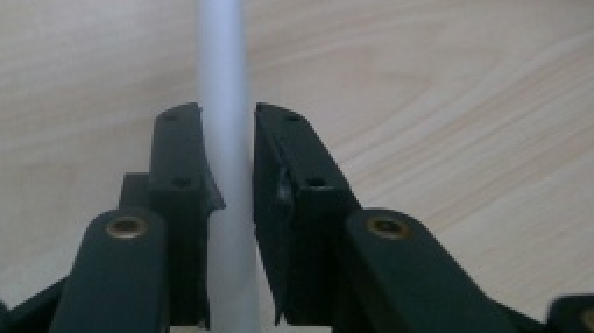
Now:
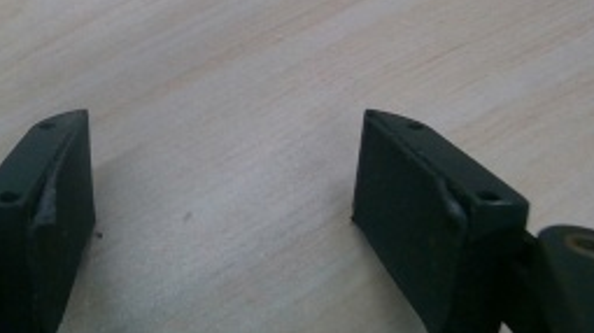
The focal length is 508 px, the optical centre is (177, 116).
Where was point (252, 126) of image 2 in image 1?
out of view
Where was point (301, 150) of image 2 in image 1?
out of view
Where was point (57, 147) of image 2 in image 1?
on the gripper
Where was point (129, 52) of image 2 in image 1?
hidden
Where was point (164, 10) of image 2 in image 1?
hidden
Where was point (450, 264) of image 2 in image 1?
on the gripper
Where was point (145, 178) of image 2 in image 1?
out of view
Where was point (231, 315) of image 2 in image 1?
out of view
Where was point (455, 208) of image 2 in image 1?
on the gripper
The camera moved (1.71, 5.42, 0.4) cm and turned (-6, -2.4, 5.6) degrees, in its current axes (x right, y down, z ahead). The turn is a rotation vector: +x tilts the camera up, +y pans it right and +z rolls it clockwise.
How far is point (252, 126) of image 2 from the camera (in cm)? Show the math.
Same point in image 1: out of view, so can't triangulate
Depth by eye ≈ 12.3 cm
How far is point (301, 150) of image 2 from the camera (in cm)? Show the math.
Same point in image 1: out of view, so can't triangulate
Depth by eye ≈ 12.0 cm
